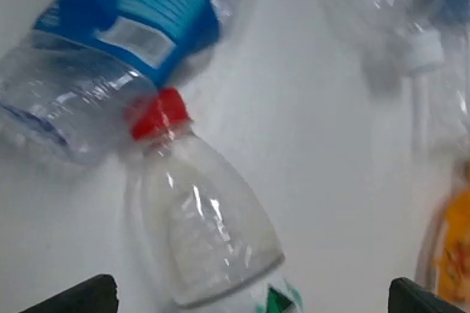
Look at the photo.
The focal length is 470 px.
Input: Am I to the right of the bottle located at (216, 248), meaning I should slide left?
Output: yes
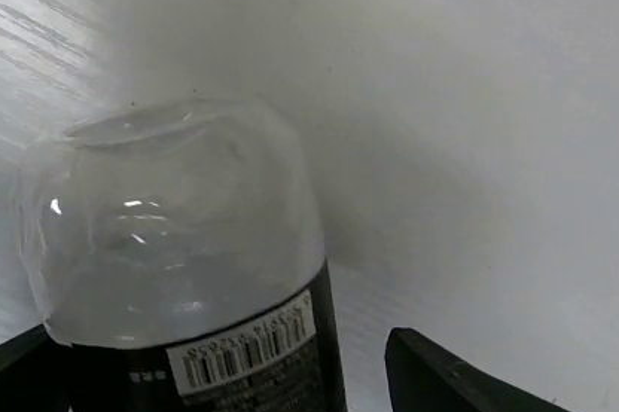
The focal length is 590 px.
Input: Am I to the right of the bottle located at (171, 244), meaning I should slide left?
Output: yes
